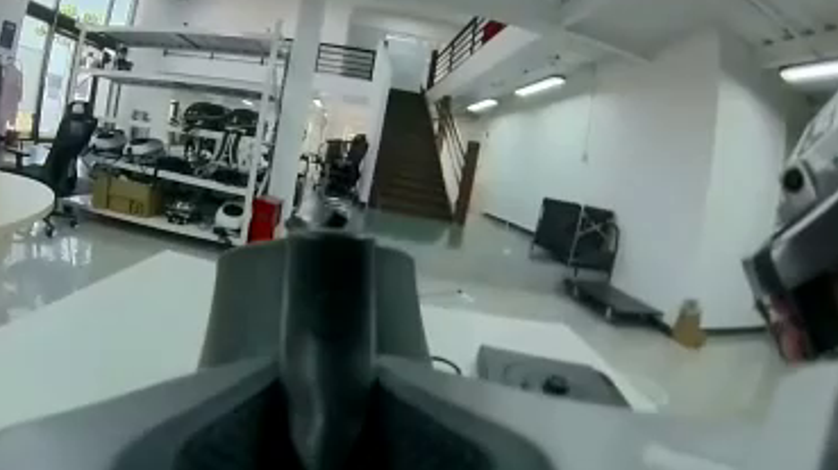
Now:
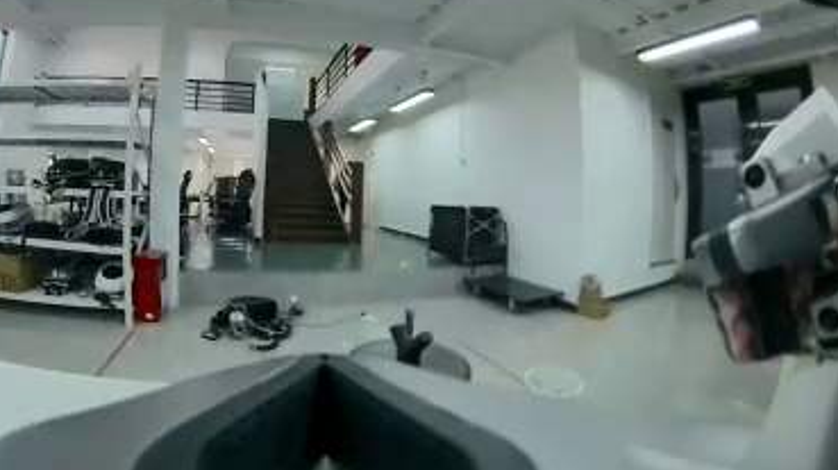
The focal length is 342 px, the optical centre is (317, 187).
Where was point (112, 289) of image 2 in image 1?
[230, 226]
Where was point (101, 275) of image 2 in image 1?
[221, 212]
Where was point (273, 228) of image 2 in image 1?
[379, 195]
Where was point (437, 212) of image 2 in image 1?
[549, 205]
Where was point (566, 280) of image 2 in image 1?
[669, 301]
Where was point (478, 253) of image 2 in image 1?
[584, 255]
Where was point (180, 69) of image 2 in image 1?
[315, 29]
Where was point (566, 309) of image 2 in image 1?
[661, 331]
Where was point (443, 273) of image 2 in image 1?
[545, 269]
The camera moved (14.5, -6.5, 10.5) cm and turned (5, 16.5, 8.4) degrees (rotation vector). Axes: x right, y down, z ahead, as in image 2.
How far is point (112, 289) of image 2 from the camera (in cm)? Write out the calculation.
Same point in image 1: (230, 226)
Lens distortion: too large to triangulate
Estimated depth ≈ 227.9 cm
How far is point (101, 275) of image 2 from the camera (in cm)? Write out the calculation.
Same point in image 1: (221, 212)
Lens distortion: too large to triangulate
Estimated depth ≈ 228.4 cm
